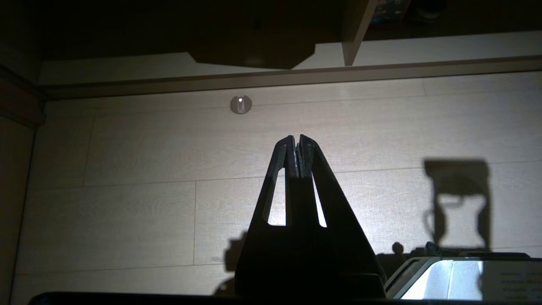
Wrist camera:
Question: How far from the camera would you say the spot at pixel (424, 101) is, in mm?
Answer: 728 millimetres

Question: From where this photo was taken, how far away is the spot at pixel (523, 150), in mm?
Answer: 683 millimetres

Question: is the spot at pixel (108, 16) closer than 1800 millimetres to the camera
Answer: yes

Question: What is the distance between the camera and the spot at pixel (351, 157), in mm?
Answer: 695 millimetres

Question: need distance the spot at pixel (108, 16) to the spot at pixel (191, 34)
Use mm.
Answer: 240 millimetres

